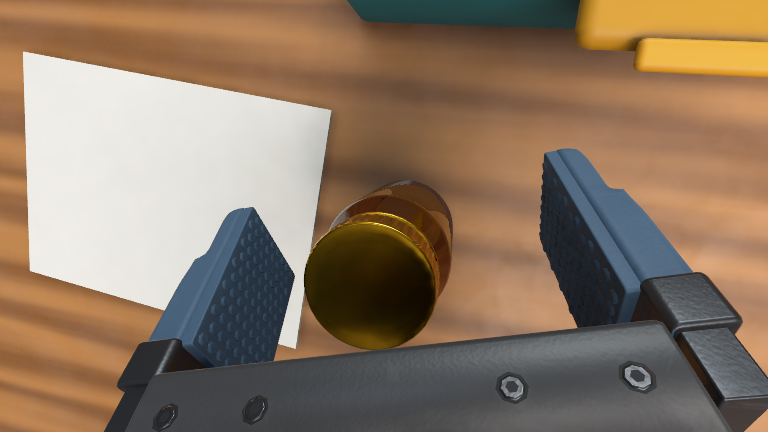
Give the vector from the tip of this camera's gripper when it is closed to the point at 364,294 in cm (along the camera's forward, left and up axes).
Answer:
(-0.3, 1.3, -2.5)

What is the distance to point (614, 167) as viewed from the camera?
7.78 inches

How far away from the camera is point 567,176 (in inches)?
3.96

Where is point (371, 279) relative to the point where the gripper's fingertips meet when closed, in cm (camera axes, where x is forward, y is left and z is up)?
(-0.5, 1.0, -1.9)

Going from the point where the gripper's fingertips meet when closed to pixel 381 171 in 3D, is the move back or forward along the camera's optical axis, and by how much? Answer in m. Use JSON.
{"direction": "forward", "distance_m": 0.091}

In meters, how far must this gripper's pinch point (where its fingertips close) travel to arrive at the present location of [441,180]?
0.092

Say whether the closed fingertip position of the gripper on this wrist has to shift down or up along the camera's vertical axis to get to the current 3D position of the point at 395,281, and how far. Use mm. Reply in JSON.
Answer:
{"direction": "down", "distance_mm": 20}

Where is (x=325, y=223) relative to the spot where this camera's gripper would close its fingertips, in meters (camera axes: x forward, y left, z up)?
(0.104, 0.043, -0.002)

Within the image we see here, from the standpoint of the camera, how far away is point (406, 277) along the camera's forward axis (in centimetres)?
12.4

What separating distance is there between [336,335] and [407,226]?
47 mm

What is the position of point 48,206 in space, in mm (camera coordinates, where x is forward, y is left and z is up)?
(270, 245, 7)

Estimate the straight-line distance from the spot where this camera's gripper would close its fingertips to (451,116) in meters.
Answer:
0.102

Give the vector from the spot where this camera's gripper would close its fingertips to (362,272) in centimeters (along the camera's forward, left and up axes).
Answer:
(-0.5, 1.3, -1.7)

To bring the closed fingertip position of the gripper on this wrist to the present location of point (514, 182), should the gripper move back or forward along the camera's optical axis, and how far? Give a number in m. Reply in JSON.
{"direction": "forward", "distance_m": 0.077}

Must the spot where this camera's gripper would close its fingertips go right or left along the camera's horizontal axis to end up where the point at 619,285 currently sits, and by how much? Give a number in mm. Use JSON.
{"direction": "right", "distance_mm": 41}

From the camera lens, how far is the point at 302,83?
22.1cm

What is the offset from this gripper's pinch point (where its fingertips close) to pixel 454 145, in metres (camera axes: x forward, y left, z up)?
(0.080, -0.034, 0.043)

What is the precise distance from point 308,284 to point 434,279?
4.5cm

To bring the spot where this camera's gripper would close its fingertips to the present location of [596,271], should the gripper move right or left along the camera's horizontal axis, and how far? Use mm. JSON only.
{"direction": "right", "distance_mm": 42}

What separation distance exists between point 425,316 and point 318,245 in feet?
0.144
